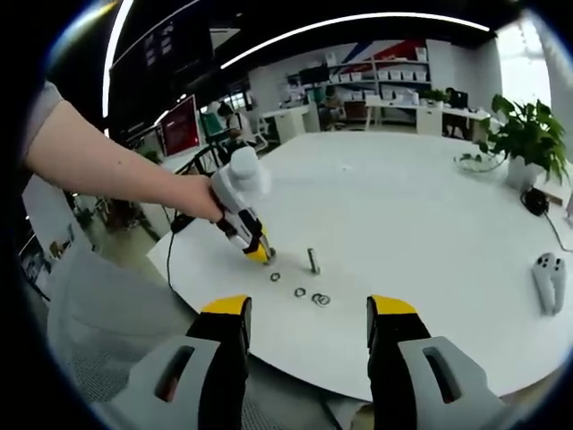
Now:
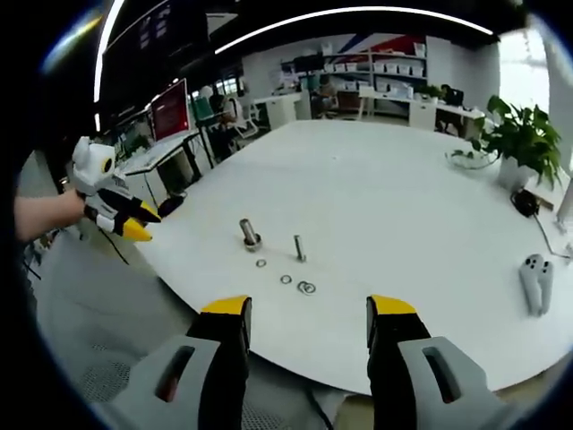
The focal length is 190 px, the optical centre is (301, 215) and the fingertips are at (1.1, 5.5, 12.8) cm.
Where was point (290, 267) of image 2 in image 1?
[304, 280]
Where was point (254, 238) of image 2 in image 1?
[269, 252]
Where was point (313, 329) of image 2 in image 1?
[327, 339]
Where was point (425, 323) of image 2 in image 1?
[426, 324]
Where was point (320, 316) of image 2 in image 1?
[334, 327]
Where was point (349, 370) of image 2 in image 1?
[357, 378]
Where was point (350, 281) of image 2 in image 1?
[361, 288]
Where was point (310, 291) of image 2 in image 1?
[324, 302]
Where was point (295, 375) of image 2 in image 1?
[307, 385]
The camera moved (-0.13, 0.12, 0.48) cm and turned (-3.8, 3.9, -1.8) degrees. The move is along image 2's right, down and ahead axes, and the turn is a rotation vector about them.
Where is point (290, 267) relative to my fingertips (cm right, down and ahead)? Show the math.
Match in image 1: (304, 280)
Lens distortion: small
Without the rotation = (304, 280) rotated by (3.8, -3.9, 1.8) degrees = (289, 266)
Disparity in x = 289 - 290 = -1 px, too small to triangulate
Depth: about 31.7 cm
Right of the camera: about -1.9 cm
Down from the camera: about 9.0 cm
Offset = (right, down, depth) - fingertips = (-1.9, 9.0, 31.7) - (1.1, 5.5, 12.8) = (-3.0, 3.5, 18.9) cm
Between the fingers? no
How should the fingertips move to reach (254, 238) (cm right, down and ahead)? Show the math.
Match in image 1: (269, 252)
Lens distortion: small
Without the rotation = (269, 252) rotated by (3.8, -3.9, 1.8) degrees = (255, 238)
Disparity in x = 255 - 254 = 1 px, too small to triangulate
Depth: about 34.7 cm
Right of the camera: about -8.7 cm
Down from the camera: about 4.4 cm
Offset = (right, down, depth) - fingertips = (-8.7, 4.4, 34.7) - (1.1, 5.5, 12.8) = (-9.8, -1.1, 21.9) cm
Between the fingers? no
